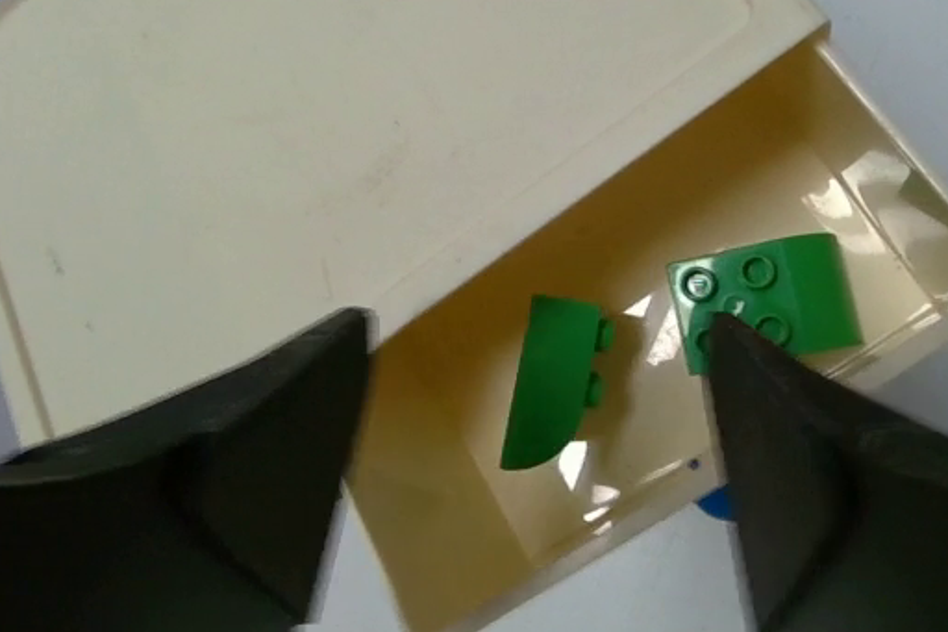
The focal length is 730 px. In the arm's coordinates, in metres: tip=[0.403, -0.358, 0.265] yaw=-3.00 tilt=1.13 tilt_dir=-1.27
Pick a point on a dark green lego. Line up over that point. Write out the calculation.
Dark green lego: pixel (784, 286)
Where the gripper would land: (633, 358)
Error right in the image ≈ 0.048 m
Error up in the image ≈ 0.015 m
Image right, in the arm's axes = (cos(yaw), sin(yaw)) = (cos(-3.00), sin(-3.00)) = (-0.990, -0.141)
Image up, in the arm's axes = (-sin(yaw), cos(yaw)) = (0.141, -0.990)
Move = error right · image right + error up · image up = 0.048 · (-0.990, -0.141) + 0.015 · (0.141, -0.990) = (-0.045, -0.022) m
New position = tip + move = (0.403, -0.358) + (-0.045, -0.022) = (0.358, -0.380) m
Distance to move = √((-0.045)² + (-0.022)²) = 0.050 m
Lined up to begin with (within 0.02 m)? 0.050 ≥ 0.02, so no
